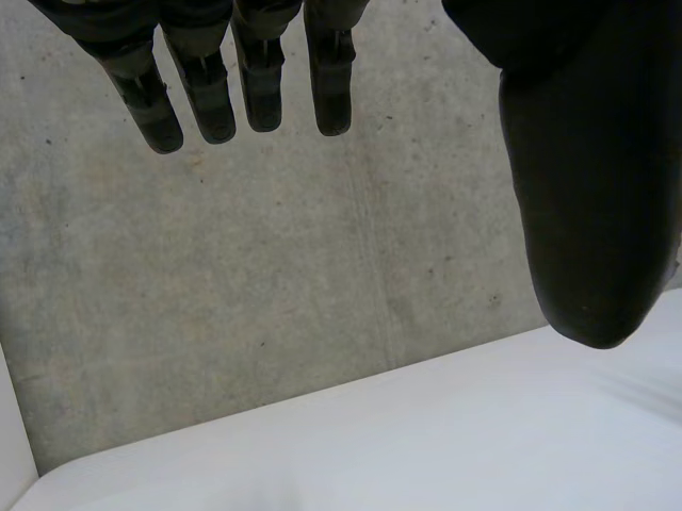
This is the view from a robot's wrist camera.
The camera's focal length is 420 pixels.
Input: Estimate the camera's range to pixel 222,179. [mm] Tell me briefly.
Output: From the viewpoint of this photo, pixel 222,179 is 656 millimetres away.
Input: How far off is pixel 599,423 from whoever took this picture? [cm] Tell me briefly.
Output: Pixel 599,423 sits 44.8 centimetres from the camera.
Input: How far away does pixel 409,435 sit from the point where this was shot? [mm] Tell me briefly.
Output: Pixel 409,435 has a depth from the camera of 499 millimetres.
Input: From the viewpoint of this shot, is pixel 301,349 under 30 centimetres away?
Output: no
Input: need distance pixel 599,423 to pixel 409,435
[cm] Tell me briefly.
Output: The distance separating pixel 599,423 and pixel 409,435 is roughly 20.6 centimetres.
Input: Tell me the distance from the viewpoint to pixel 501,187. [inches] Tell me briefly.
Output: Pixel 501,187 is at a depth of 29.9 inches.
